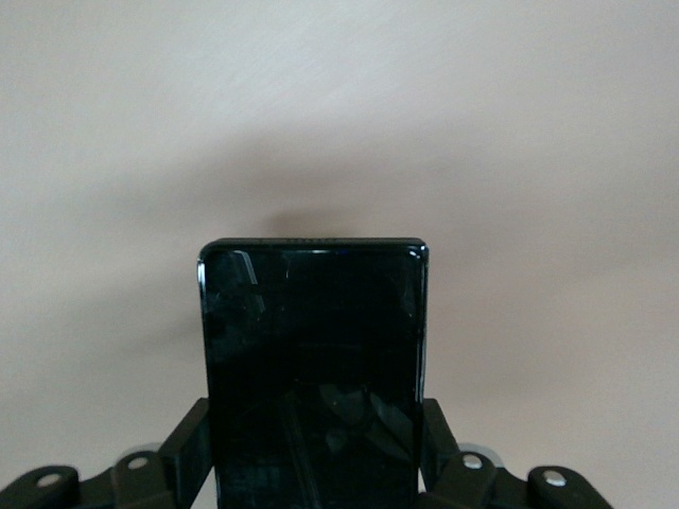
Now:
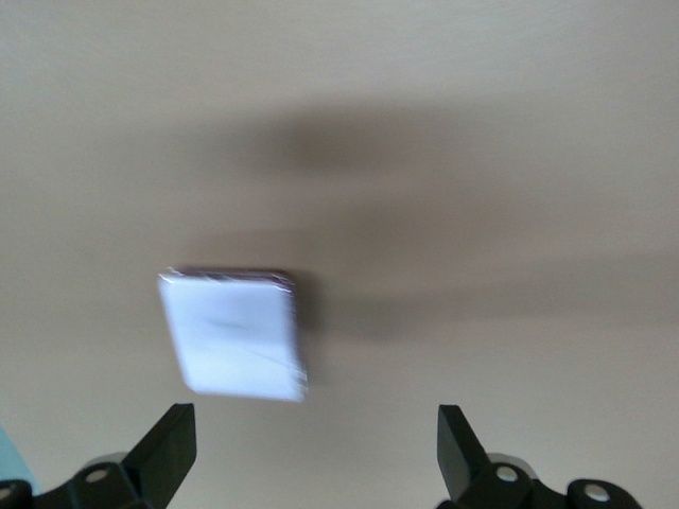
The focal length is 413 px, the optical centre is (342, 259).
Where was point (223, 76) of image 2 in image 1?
out of view
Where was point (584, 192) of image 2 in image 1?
[166, 379]
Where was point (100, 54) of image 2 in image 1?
out of view
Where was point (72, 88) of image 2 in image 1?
out of view
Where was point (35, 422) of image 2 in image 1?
out of view
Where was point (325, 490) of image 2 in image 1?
out of view
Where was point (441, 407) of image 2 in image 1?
on the gripper
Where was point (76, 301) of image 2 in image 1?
out of view
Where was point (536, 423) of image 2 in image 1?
out of view
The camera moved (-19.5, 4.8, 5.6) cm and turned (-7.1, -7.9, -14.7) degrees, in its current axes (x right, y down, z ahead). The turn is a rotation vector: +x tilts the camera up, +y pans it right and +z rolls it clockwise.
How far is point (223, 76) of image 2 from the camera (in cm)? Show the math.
Match in image 1: out of view, so can't triangulate
Depth ≈ 19.3 cm
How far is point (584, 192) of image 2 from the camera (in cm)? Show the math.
Match in image 1: (166, 379)
Lens distortion: small
With the camera's turn undone = (166, 379) rotated by (7.1, 7.9, 14.7) degrees = (216, 283)
Shift in x = 216 − 584 = -368 px
Pixels from centre = 216 − 342 = -126 px
Depth = (focal length × move right − pixels from centre × move ahead) ÷ shift = (413 × (-19.5) − (-126) × 5.6) ÷ (-368) = (-8053.5 − (-705.6)) ÷ (-368) = -7347.9 ÷ (-368) = 20.0 cm
